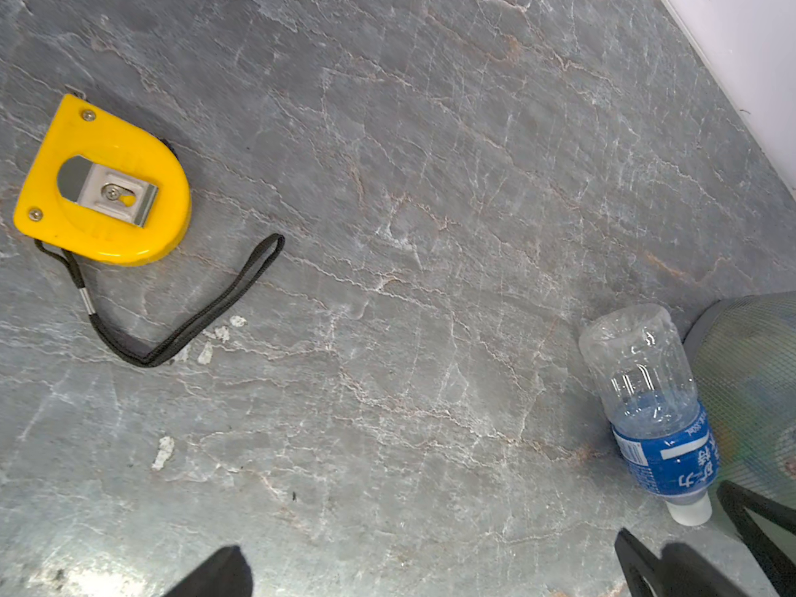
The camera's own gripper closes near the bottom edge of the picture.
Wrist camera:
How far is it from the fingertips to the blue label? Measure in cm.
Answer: approximately 25.0cm
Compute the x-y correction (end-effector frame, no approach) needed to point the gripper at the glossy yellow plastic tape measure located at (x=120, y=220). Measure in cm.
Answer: left by 13.7cm, up by 5.0cm
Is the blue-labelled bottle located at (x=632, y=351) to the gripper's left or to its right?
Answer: right
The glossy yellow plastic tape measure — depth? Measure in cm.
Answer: approximately 17.5cm
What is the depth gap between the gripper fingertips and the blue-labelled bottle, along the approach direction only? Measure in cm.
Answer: approximately 17.7cm
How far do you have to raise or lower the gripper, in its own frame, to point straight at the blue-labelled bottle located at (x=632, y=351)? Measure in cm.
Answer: down by 4.3cm
